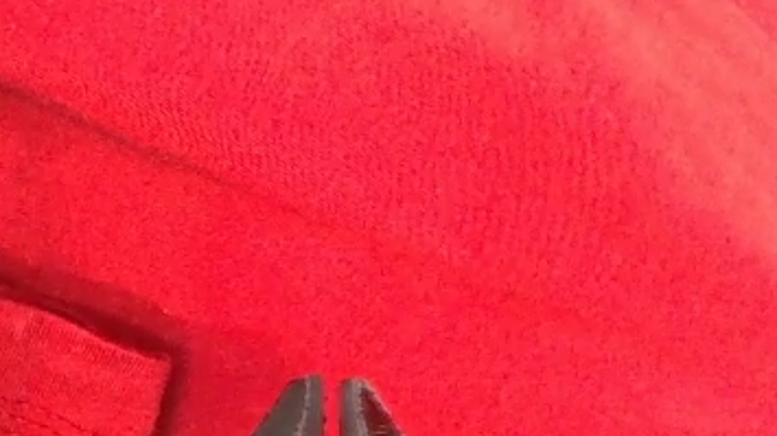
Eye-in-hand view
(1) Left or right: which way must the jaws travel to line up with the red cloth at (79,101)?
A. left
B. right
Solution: A.
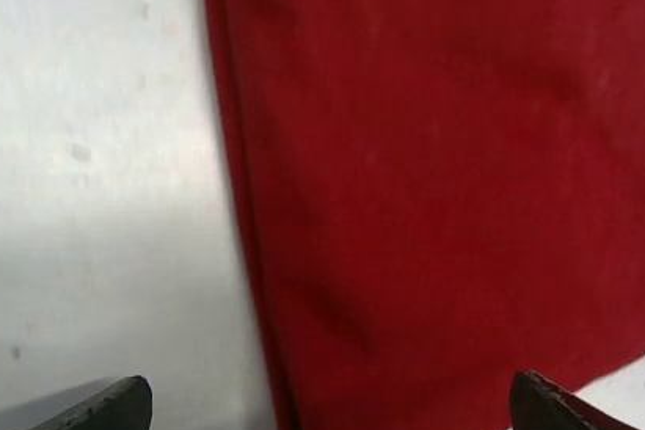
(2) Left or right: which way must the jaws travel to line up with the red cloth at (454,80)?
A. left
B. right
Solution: B.
